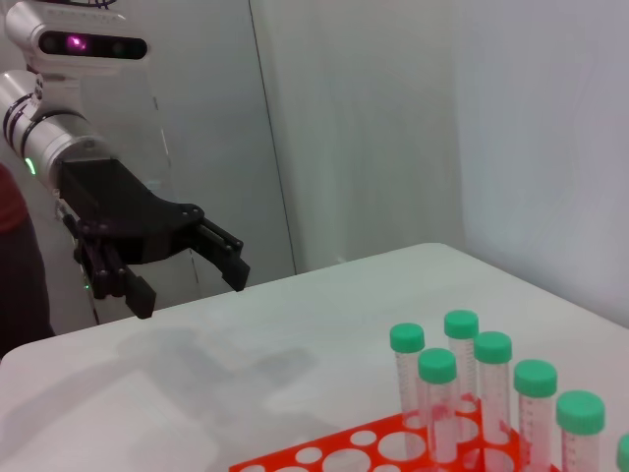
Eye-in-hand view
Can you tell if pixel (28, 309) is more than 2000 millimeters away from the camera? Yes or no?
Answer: No
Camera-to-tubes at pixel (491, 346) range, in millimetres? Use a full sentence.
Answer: The estimated depth of the tubes at pixel (491, 346) from the camera is 364 millimeters.
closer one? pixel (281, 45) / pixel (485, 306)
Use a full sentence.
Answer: Looking at pixel (281, 45) and pixel (485, 306), the camera sits closer to pixel (485, 306).
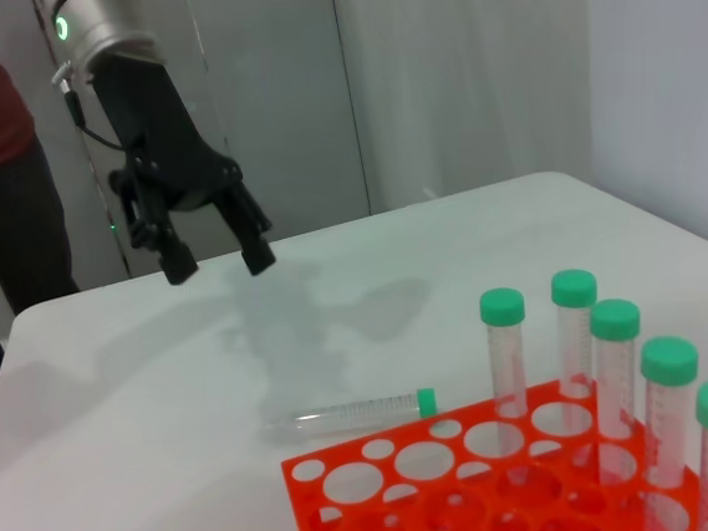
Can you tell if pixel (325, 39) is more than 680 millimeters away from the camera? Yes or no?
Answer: Yes
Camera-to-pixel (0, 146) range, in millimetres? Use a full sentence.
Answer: The estimated depth of pixel (0, 146) from the camera is 1137 millimeters.
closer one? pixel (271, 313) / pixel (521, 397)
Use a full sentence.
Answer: Looking at pixel (271, 313) and pixel (521, 397), the camera sits closer to pixel (521, 397).
